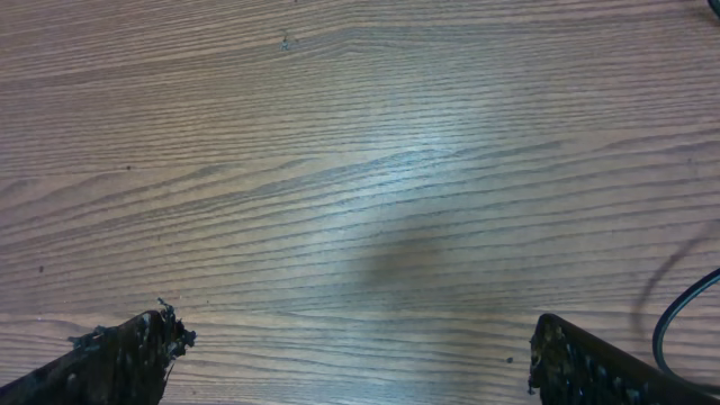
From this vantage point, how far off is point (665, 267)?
Looks like 9.9 in.

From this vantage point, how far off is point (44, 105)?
Looks like 12.7 in.

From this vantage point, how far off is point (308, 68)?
Looks like 11.4 in.

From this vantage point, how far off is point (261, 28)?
Looks like 11.7 in.

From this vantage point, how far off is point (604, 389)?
Looks like 2.7 in.

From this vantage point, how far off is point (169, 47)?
Looks like 12.1 in.

